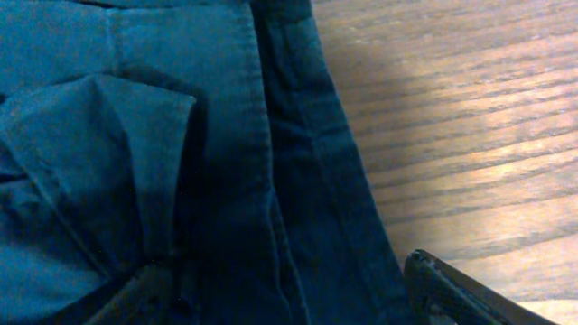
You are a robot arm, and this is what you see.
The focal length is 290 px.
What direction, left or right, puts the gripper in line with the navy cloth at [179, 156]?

Left.

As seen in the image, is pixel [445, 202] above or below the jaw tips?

Above.

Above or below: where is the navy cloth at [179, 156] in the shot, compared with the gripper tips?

Above.

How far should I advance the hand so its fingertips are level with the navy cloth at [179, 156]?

0.015 m.

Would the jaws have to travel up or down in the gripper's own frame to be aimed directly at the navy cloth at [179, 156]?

Up.

